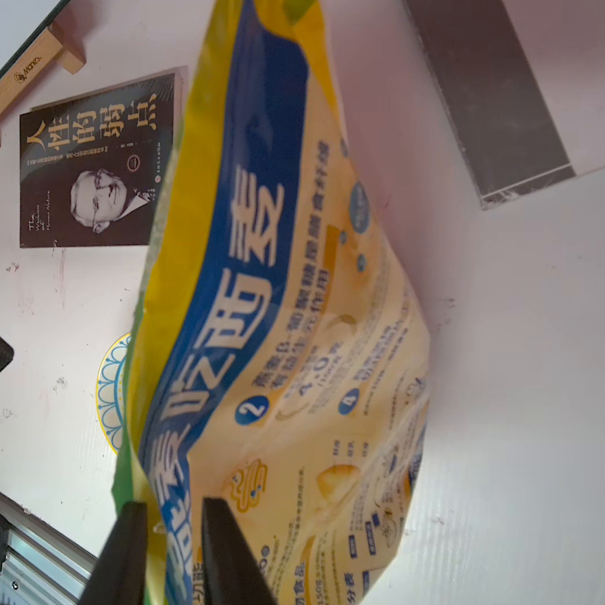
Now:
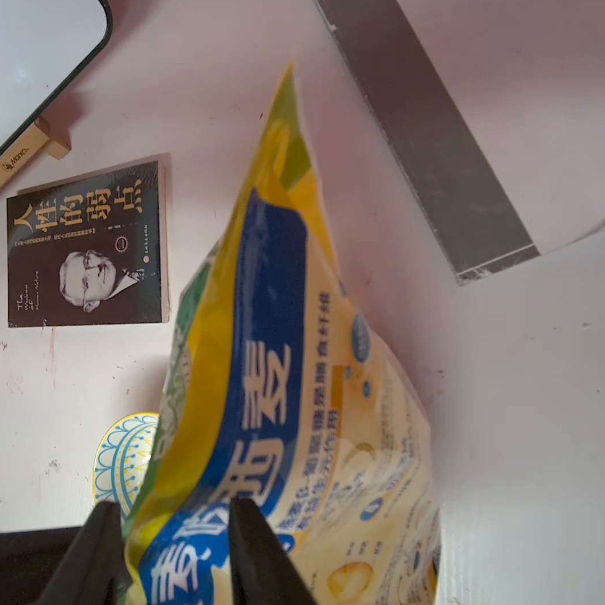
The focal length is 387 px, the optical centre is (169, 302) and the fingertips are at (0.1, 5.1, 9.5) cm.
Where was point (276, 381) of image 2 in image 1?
[266, 219]
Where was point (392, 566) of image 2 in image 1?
[372, 467]
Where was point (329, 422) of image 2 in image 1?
[318, 281]
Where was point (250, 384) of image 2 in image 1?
[239, 213]
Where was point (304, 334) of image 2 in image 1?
[299, 180]
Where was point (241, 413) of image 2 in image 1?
[227, 239]
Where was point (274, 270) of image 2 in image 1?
[271, 103]
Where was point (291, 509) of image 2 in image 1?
[269, 362]
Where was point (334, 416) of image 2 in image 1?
[325, 276]
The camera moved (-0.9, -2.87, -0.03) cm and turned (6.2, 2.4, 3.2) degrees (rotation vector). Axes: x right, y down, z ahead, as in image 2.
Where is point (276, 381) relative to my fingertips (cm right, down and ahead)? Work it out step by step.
In image 1: (266, 219)
Lens distortion: small, but non-square pixels can throw off triangulation
Depth by eye ≈ 9.7 cm
Right of the camera ≈ 2.7 cm
Down from the camera ≈ 1.8 cm
From the fingertips = (right, down, depth) − fingertips = (2.7, 1.8, 9.7) − (0.1, 5.1, 9.5) = (2.6, -3.3, 0.2) cm
Between the fingers? no
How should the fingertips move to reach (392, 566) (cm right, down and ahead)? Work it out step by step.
In image 1: (372, 467)
Lens distortion: small, but non-square pixels can throw off triangulation
Depth by eye ≈ 16.7 cm
Right of the camera ≈ 9.6 cm
Down from the camera ≈ 10.6 cm
From the fingertips = (right, down, depth) − fingertips = (9.6, 10.6, 16.7) − (0.1, 5.1, 9.5) = (9.5, 5.5, 7.2) cm
Between the fingers? no
